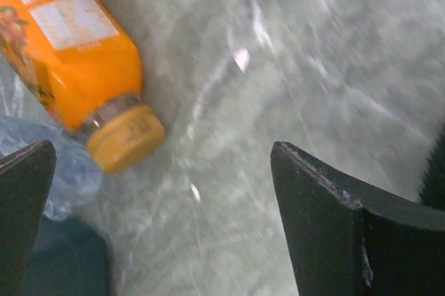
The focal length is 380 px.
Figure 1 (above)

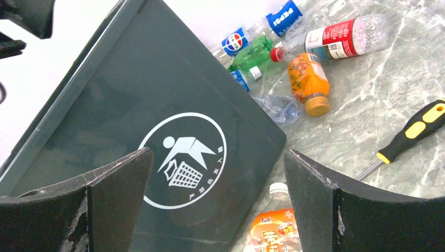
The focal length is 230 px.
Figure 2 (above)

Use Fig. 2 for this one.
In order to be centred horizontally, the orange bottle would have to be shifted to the left.
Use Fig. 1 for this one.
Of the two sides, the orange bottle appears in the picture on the left.
